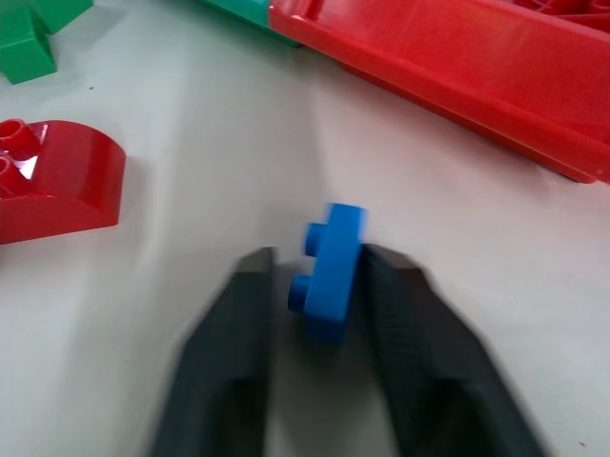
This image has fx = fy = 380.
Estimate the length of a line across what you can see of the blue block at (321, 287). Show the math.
Real size ≈ 3.3 cm
Endpoints: (311, 337), (338, 204)
Size in the image = sqrt((338 - 311)^2 + (337 - 204)^2) = 136 px
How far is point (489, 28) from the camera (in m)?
0.10
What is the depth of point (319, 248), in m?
0.09
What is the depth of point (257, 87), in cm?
15.1
